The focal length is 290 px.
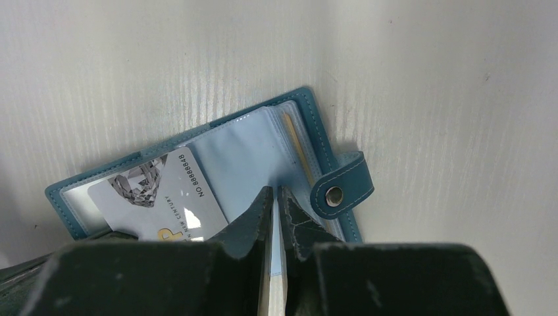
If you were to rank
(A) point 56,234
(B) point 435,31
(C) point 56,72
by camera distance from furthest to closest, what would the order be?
(A) point 56,234, (C) point 56,72, (B) point 435,31

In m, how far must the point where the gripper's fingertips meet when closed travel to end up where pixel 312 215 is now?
0.03

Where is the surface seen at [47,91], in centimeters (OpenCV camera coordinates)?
(-13.2, -3.9, 16.1)

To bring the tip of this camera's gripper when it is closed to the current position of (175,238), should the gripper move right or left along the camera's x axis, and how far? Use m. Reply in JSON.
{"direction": "left", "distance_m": 0.055}

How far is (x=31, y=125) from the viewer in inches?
6.63

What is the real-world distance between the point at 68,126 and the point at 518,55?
0.799 feet

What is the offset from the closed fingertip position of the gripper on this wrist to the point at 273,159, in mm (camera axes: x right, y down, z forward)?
(-1, -16, 2)

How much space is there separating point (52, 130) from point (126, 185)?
0.06 m

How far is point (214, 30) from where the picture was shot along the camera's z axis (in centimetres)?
14.5

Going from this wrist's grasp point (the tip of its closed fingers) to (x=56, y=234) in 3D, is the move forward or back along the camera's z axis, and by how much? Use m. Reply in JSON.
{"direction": "forward", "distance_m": 0.040}

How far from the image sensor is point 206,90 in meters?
0.15

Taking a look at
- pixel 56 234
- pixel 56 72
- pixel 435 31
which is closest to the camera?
pixel 435 31

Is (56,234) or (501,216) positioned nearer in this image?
(501,216)

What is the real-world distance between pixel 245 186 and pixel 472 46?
5.26 inches

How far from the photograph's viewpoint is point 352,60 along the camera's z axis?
14.3 centimetres

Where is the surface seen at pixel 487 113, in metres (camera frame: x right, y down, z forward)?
(0.108, -0.023, 0.145)

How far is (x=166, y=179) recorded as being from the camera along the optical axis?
15.2 cm

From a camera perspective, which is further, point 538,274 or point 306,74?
point 538,274

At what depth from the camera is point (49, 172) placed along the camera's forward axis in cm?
17.6

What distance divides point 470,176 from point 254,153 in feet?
0.39

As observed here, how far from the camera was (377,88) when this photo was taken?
5.74 inches

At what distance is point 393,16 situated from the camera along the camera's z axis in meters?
0.14

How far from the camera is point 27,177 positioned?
0.18 meters

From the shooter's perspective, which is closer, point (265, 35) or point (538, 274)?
point (265, 35)

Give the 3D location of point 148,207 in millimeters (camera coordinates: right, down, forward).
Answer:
(-70, 26, 153)

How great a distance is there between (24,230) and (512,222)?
1.005ft

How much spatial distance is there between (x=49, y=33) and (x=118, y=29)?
4.0cm
